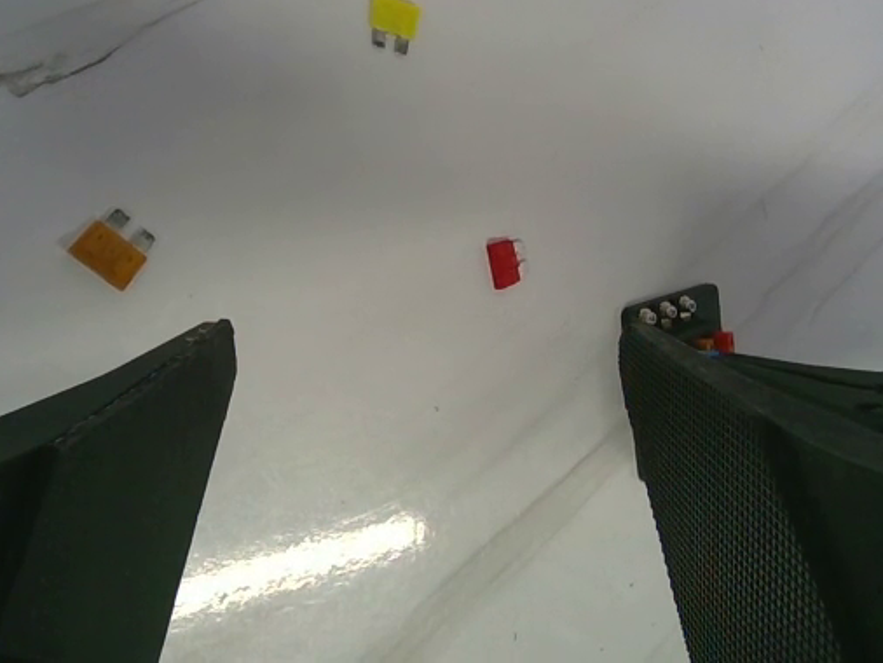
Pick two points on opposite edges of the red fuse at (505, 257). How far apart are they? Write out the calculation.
Physical span ~ 1.9 cm
Edges: (502, 239), (510, 286)
Apparent span = sqrt((510 - 502)**2 + (286 - 239)**2) = 48 px
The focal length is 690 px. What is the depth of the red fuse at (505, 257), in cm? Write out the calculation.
Distance = focal length * physical span / apparent span = 690 * 1.9 / 48 = 27.3 cm
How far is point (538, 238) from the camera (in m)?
0.293
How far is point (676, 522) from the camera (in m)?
0.114
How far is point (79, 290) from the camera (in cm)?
19.7
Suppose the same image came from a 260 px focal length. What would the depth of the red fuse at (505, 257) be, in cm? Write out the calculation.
Distance = focal length * physical span / apparent span = 260 * 1.9 / 48 = 10.3 cm
